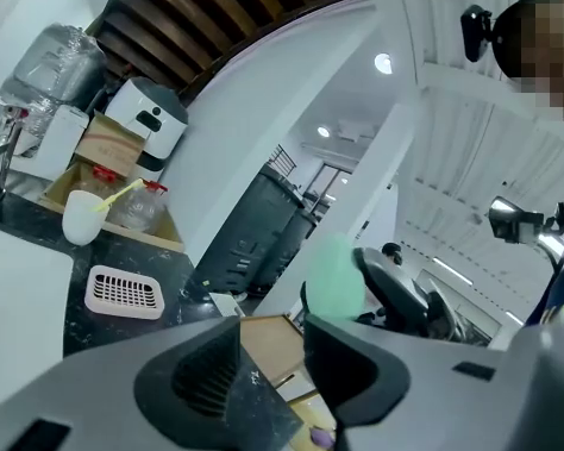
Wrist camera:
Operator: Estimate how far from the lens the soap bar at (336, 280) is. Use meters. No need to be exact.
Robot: About 0.13 meters.
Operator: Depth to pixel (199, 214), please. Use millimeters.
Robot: About 752 millimeters.
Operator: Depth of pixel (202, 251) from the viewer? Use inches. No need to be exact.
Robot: About 31 inches.
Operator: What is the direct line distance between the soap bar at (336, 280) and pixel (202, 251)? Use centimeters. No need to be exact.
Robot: About 77 centimeters.
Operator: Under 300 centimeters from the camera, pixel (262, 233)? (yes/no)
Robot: Yes.
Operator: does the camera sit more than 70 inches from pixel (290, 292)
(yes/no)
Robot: No.
